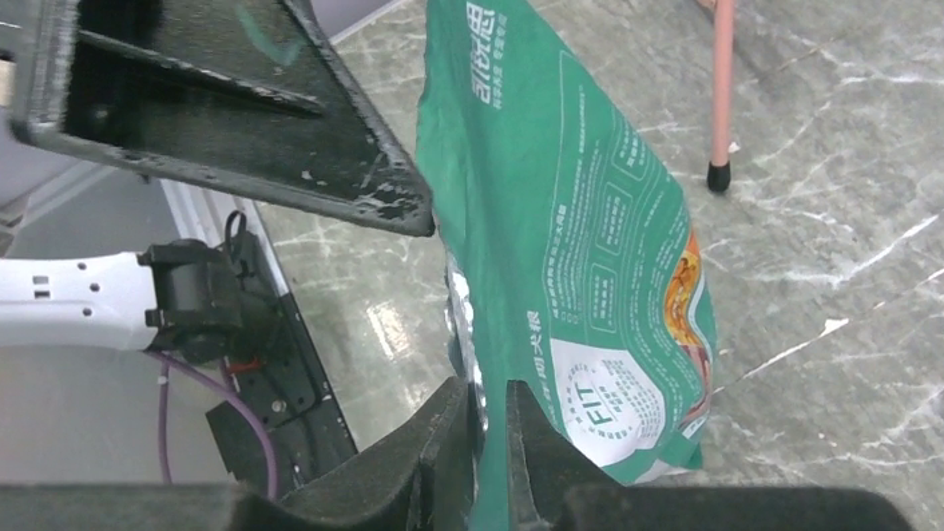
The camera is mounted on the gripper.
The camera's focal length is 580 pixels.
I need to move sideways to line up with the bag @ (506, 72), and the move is 0.2 in to the right.
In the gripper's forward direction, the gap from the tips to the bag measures 4.7 in.
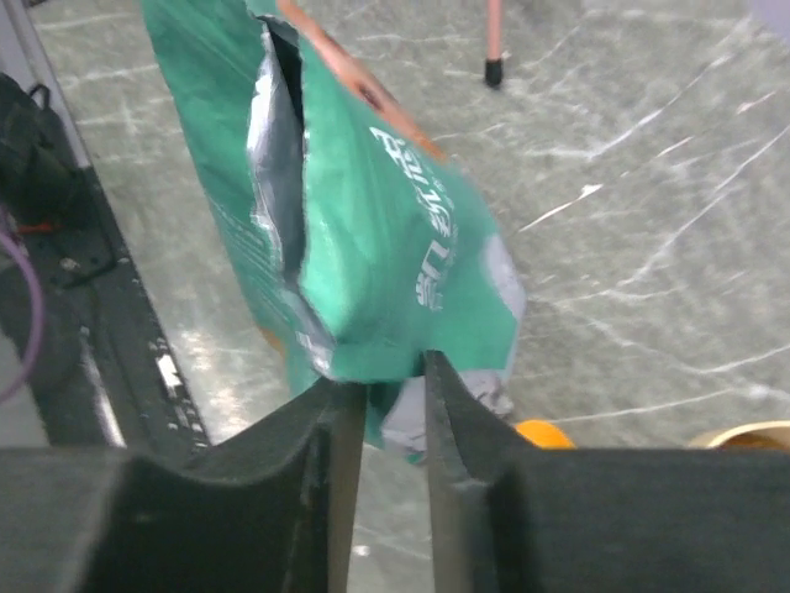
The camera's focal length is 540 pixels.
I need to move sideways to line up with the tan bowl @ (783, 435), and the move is 11.2 in to the right.
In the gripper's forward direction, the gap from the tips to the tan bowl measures 3.8 in.
